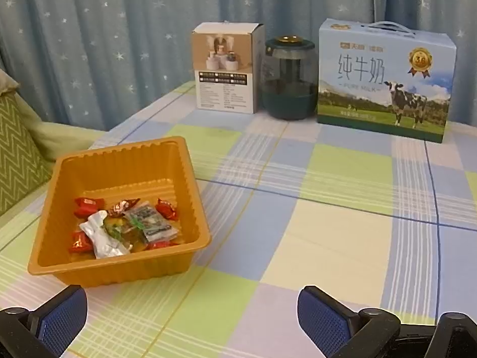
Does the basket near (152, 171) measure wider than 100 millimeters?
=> yes
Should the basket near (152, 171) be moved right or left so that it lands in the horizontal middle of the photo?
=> right
